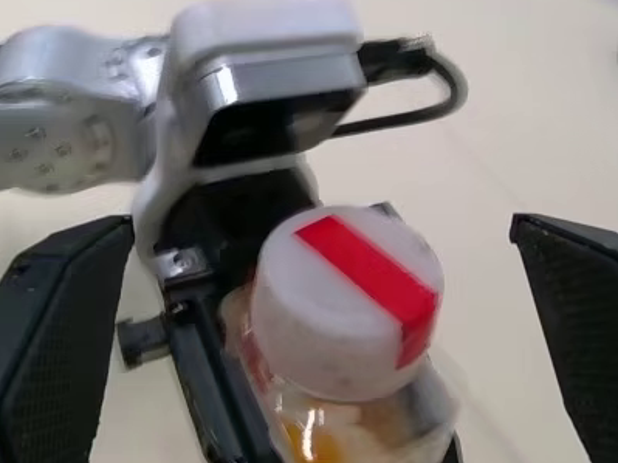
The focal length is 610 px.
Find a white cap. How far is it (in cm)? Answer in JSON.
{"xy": [350, 284], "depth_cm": 12.5}
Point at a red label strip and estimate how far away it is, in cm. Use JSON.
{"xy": [412, 302], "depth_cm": 12.1}
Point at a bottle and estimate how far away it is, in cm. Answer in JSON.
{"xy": [329, 330], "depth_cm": 11.9}
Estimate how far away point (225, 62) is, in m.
0.14
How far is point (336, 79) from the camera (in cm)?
15.0
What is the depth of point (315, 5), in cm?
15.2
